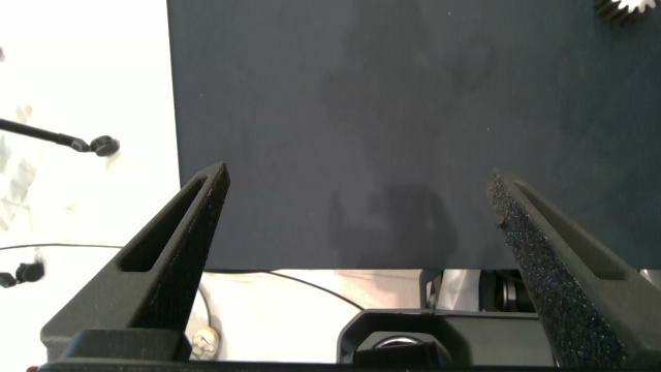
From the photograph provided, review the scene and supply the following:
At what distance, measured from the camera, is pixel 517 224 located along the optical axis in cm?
10.6

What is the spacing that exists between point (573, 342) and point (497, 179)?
5.7 cm

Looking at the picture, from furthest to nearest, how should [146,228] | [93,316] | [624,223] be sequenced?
1. [624,223]
2. [146,228]
3. [93,316]

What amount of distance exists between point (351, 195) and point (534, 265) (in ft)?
0.88

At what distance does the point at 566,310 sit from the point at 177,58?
0.43 metres

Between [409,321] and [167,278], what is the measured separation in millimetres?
359

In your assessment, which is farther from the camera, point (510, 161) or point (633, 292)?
point (510, 161)

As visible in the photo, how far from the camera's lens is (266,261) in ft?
1.26

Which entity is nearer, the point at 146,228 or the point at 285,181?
the point at 146,228

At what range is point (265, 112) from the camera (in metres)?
0.38

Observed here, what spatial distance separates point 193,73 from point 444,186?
12.25 inches

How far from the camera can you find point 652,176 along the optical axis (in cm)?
30.5

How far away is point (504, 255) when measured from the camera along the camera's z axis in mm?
333

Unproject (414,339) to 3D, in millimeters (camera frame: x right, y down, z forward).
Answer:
(91, 166, 361)

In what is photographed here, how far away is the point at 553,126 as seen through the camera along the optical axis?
1.049 feet

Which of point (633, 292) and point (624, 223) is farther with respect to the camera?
point (624, 223)

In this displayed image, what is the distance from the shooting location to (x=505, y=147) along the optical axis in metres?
0.33

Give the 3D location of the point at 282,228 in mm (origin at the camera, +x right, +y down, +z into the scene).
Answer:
(-54, 49, 379)

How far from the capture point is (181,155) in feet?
1.32

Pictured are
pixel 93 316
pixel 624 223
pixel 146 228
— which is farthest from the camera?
pixel 624 223

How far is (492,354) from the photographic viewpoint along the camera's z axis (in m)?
0.36

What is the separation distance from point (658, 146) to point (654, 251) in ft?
0.32

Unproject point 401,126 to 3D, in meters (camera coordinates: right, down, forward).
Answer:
(0.074, -0.061, 0.349)
